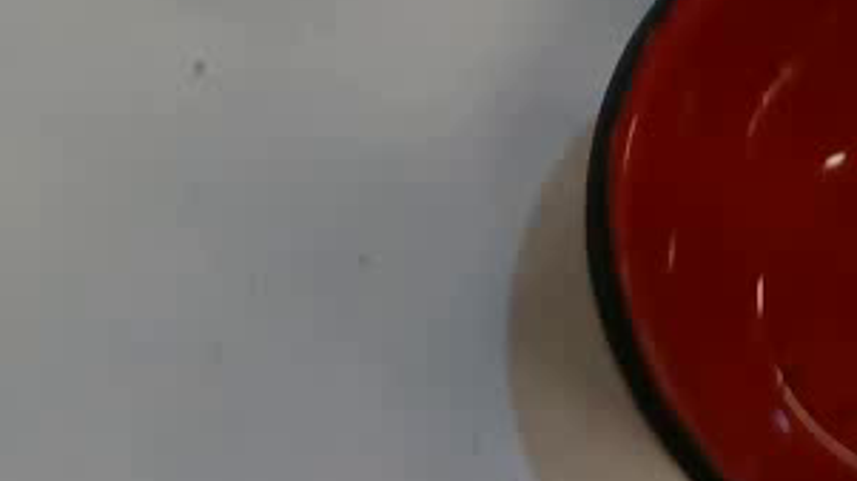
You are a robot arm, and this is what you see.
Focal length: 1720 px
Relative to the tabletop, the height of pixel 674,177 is 0.04 meters.
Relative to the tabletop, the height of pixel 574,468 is 0.00 meters.
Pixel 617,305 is 0.06 meters above the tabletop.
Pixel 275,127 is 0.00 meters above the tabletop.
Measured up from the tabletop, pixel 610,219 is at 0.06 meters.
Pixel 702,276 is 0.02 meters above the tabletop.
